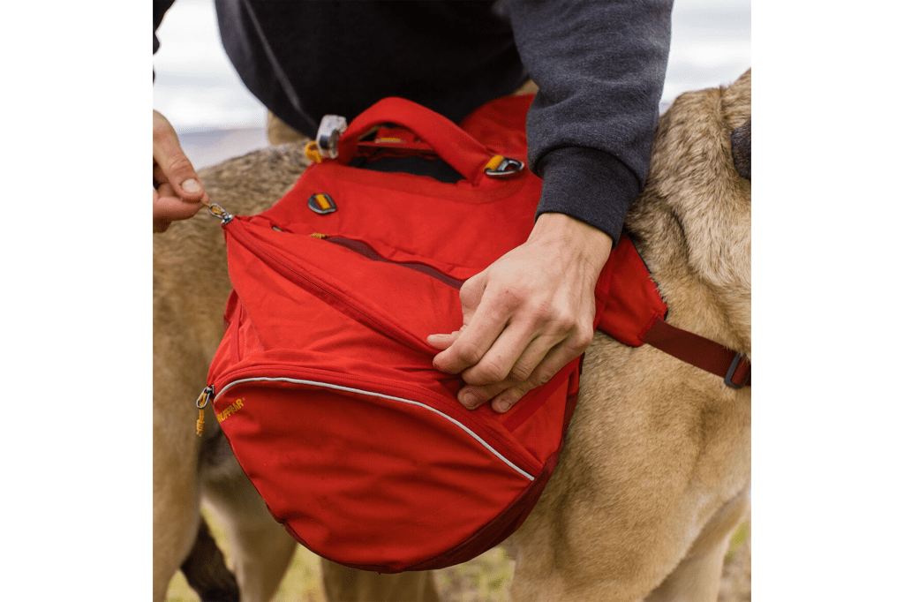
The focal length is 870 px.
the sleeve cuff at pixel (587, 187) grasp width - 7.3 cm
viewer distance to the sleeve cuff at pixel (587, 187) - 63.1 cm
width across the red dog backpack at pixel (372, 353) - 29.3 cm
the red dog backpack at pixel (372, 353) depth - 59.6 cm
